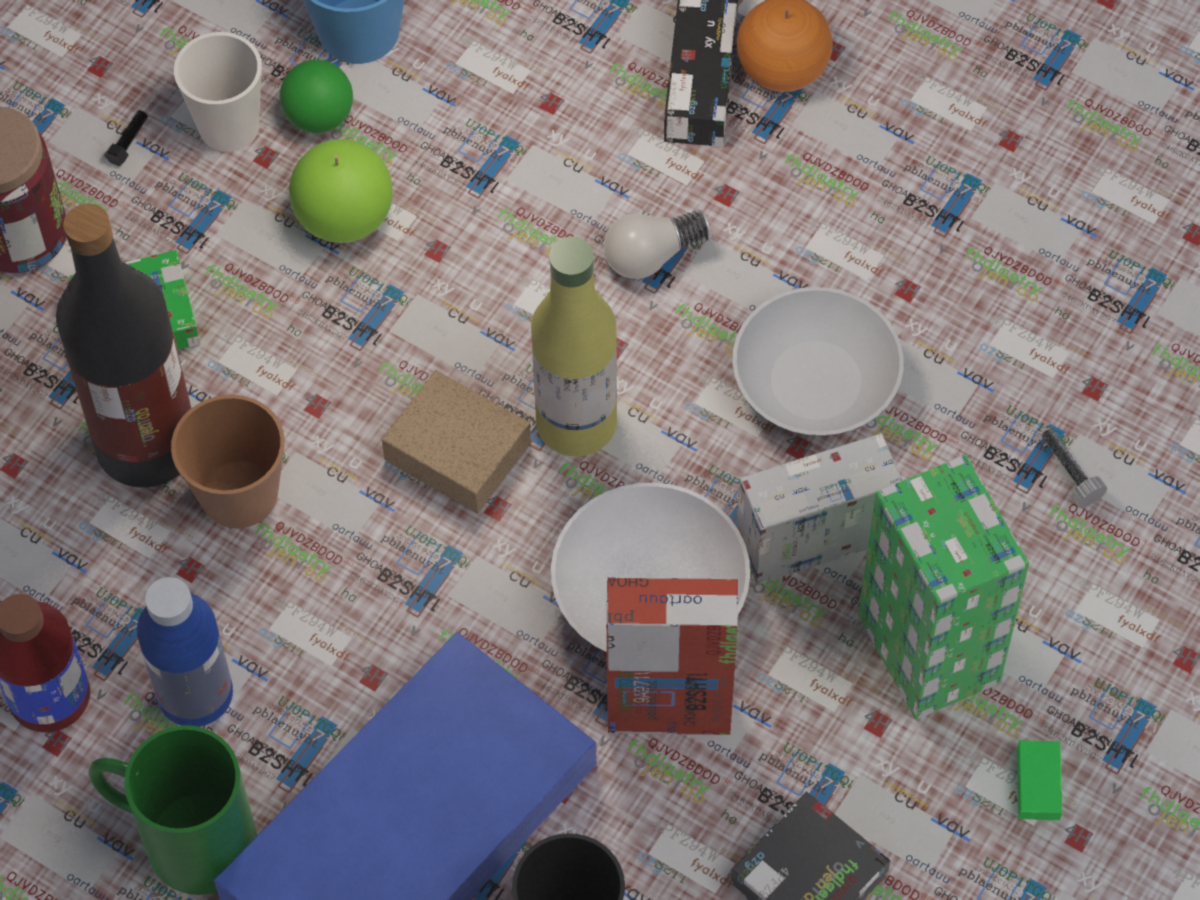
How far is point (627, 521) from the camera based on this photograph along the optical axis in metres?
2.346

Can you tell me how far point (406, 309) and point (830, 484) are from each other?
376 millimetres

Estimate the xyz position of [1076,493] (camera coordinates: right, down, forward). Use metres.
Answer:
(0.345, 0.031, 2.352)

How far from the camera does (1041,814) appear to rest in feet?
7.349

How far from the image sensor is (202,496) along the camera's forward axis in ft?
7.577

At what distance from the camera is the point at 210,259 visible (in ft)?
8.112

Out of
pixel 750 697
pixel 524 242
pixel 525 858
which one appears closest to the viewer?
pixel 525 858

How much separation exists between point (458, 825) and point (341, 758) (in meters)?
0.095

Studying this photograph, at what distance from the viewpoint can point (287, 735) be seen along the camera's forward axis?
2.284 meters

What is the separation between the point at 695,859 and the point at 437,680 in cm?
21.7

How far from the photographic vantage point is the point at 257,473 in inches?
93.68

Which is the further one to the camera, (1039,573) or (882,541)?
(1039,573)

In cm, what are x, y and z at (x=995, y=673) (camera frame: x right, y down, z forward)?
(27.7, 15.7, 227.7)

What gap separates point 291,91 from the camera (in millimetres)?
2486

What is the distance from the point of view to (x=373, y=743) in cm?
223.7

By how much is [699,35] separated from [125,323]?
564 millimetres

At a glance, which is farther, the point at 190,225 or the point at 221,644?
the point at 190,225
